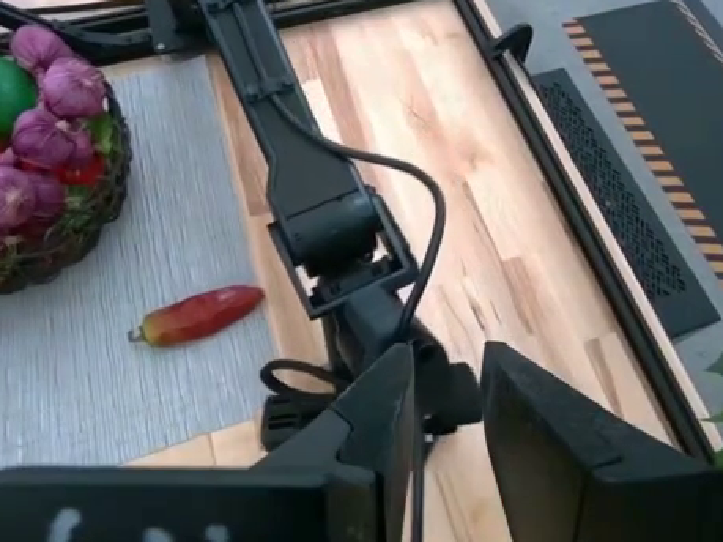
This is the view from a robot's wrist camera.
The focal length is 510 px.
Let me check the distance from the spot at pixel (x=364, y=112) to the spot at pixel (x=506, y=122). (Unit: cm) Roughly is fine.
The real-world distance between the spot at pixel (x=364, y=112) and the spot at pixel (x=506, y=122) is approximately 19 centimetres.
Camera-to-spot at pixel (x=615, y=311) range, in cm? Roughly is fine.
From the lens, the spot at pixel (x=615, y=311) is about 54 centimetres away.
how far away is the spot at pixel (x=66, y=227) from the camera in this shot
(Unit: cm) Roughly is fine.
The estimated depth of the spot at pixel (x=66, y=227) from the camera is 52 centimetres.
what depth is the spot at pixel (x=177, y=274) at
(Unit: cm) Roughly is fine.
The image puts the spot at pixel (x=177, y=274) at a depth of 58 centimetres.
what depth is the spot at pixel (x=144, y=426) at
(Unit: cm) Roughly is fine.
The range from the camera to the spot at pixel (x=144, y=426) is 52 centimetres.
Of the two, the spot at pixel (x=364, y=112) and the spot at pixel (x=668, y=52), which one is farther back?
Checking the spot at pixel (x=364, y=112) against the spot at pixel (x=668, y=52), the farther from the camera turns out to be the spot at pixel (x=668, y=52).
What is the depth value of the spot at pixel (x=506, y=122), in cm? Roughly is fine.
From the viewpoint of this photo, the spot at pixel (x=506, y=122) is 66 centimetres away.
